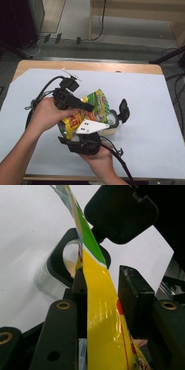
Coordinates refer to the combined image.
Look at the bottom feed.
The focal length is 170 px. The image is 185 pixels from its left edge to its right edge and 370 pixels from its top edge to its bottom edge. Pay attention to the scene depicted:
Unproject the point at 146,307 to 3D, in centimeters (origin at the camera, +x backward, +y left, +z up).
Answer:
(-7.9, -2.6, -1.4)

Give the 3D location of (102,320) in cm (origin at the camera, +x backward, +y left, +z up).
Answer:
(-7.8, -0.4, -2.0)

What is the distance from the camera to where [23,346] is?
0.06m

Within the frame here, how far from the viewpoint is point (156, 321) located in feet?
0.24

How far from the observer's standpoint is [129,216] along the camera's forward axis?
20.0 cm

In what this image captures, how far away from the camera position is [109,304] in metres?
0.08

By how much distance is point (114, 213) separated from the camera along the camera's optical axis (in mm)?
203

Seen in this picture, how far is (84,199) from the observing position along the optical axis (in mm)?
357

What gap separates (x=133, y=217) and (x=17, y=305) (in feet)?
0.63

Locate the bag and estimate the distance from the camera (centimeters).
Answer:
(99,300), 8.4 centimeters

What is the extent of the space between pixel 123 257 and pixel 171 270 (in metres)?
1.28

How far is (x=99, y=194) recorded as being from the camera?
19.1 centimetres

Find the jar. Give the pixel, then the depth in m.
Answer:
[58,267], 0.192 m

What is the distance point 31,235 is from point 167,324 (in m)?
0.26

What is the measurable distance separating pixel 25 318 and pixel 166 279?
1389mm

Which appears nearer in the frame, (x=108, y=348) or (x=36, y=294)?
(x=108, y=348)

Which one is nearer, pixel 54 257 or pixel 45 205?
pixel 54 257

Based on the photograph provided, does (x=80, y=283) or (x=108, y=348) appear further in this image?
(x=80, y=283)

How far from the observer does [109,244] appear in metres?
0.36
